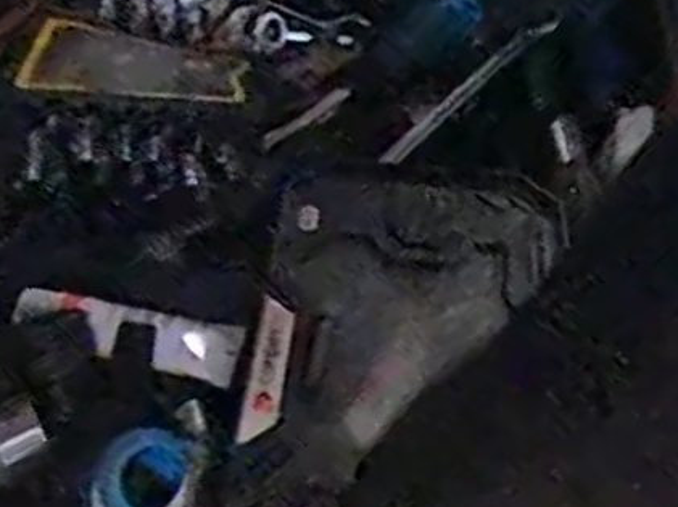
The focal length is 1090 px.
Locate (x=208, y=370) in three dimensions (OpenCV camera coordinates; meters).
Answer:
(-0.050, 0.045, 0.421)

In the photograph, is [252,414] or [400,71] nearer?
[252,414]

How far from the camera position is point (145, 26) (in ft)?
1.842

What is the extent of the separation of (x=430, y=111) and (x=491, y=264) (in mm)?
148

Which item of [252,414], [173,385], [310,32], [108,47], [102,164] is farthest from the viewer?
[310,32]

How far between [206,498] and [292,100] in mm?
243

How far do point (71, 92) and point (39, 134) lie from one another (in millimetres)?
30

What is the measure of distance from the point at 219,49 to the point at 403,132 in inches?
4.14

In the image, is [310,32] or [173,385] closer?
[173,385]

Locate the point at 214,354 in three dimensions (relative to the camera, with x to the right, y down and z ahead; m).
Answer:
(-0.048, 0.040, 0.426)

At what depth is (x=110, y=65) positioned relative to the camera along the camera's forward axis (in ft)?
1.673

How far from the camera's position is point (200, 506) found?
37.4 cm

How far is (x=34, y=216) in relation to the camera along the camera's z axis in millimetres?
458

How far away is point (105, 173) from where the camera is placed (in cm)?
46.9

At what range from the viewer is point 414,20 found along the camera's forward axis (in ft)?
1.965

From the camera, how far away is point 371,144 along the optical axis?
0.524 metres

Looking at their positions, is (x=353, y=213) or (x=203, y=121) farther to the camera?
(x=203, y=121)

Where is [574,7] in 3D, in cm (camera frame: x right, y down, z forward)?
(12.4, -13.0, 57.4)

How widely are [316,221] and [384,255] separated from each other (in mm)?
36

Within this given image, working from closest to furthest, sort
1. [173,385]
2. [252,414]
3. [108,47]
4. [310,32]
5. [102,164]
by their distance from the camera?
1. [252,414]
2. [173,385]
3. [102,164]
4. [108,47]
5. [310,32]

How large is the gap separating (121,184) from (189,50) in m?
0.106

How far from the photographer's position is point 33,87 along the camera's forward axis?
486mm

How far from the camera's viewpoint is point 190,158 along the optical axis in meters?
0.474
